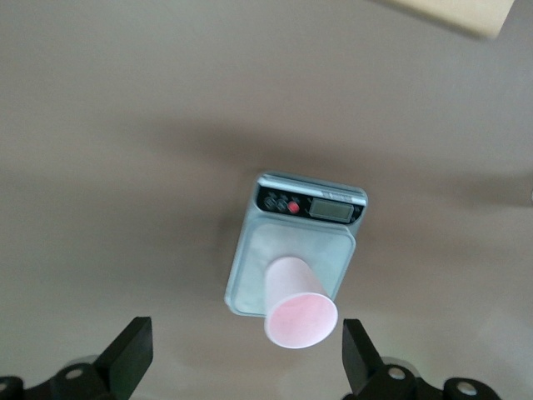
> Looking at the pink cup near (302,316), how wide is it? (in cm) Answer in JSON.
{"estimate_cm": 7.0}
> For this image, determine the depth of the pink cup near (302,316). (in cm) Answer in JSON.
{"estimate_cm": 33.3}
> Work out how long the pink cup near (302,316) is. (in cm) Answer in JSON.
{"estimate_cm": 10.0}
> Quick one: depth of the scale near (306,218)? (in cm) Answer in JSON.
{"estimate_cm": 39.3}
